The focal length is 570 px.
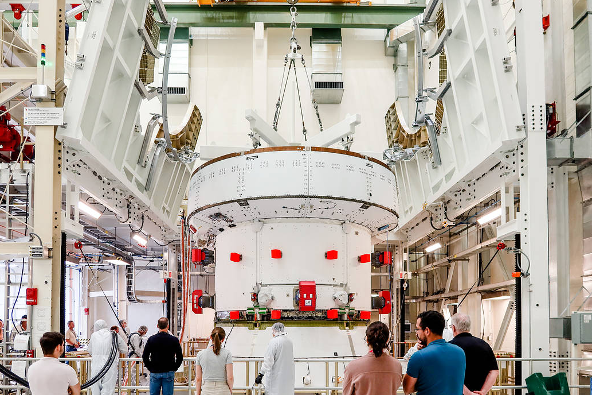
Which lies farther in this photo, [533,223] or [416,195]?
[416,195]

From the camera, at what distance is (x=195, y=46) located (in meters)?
18.9

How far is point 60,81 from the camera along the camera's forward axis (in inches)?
330

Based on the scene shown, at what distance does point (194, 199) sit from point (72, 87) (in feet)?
9.80

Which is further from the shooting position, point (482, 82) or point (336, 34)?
point (336, 34)

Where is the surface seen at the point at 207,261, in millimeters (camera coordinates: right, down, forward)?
(-1971, 1418, 12666)

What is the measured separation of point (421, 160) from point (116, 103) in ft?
21.2

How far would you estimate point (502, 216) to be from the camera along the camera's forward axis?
8645 millimetres

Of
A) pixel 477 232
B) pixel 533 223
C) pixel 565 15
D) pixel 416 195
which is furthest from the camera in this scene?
pixel 477 232

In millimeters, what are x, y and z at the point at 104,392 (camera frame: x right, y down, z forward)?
(-2780, 2817, 8268)

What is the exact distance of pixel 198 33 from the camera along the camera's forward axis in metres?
18.9

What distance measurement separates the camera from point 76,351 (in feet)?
42.2

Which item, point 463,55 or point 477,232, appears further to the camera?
point 477,232

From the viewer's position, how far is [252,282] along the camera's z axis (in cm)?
1011

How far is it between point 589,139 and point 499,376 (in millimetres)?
3955

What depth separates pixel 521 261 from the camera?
25.6 feet

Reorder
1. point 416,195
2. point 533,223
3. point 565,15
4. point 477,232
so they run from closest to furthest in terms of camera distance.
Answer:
point 533,223
point 565,15
point 416,195
point 477,232

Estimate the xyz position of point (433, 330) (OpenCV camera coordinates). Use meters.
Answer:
(1.00, 0.96, 4.14)

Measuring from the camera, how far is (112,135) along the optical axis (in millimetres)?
9894

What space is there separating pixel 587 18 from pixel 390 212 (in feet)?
14.5

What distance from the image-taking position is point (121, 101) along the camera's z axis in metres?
10.2

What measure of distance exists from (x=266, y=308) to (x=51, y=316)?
353cm

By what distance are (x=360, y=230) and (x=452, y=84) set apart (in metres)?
3.13
